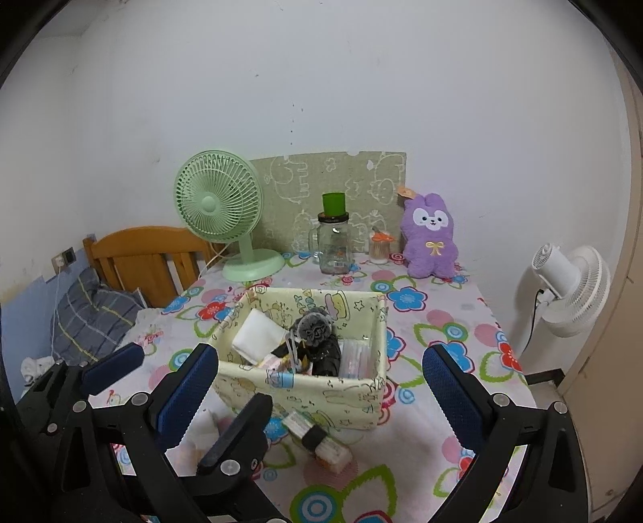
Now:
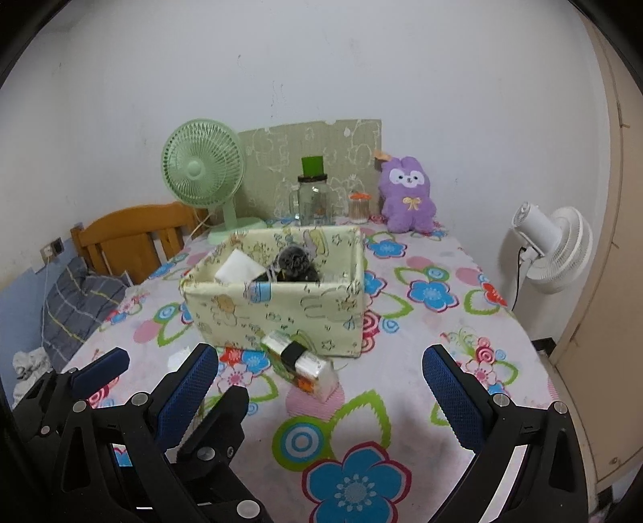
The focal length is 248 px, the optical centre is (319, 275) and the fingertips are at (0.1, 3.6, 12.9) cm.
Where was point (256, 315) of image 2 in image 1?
[277, 395]
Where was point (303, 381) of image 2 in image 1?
[321, 460]
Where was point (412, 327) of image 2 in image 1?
[427, 398]
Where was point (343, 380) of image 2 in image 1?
[358, 453]
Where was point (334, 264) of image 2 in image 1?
[355, 329]
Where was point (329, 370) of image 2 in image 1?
[346, 454]
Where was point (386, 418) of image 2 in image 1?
[393, 490]
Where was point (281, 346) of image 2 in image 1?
[302, 431]
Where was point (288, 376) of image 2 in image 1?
[307, 451]
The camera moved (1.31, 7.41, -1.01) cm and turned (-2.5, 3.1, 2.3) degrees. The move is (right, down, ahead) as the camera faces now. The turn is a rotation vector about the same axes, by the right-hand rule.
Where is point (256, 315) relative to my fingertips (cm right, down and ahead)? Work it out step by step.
Match in image 1: (277, 395)
Lens distortion: too large to triangulate
Depth ≈ 24.1 cm
Right of the camera ≈ -6.4 cm
Down from the camera ≈ 4.0 cm
From the fingertips = (right, down, depth) - fingertips = (-6.4, 4.0, 24.1) - (0.1, 3.6, 12.9) = (-6.5, 0.4, 11.2) cm
Between the fingers? no
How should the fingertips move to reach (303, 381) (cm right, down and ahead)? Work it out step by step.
Match in image 1: (321, 460)
Lens distortion: too large to triangulate
Depth ≈ 20.8 cm
Right of the camera ≈ -1.5 cm
Down from the camera ≈ 9.5 cm
From the fingertips = (right, down, depth) - fingertips = (-1.5, 9.5, 20.8) - (0.1, 3.6, 12.9) = (-1.6, 5.9, 7.9) cm
Between the fingers? no
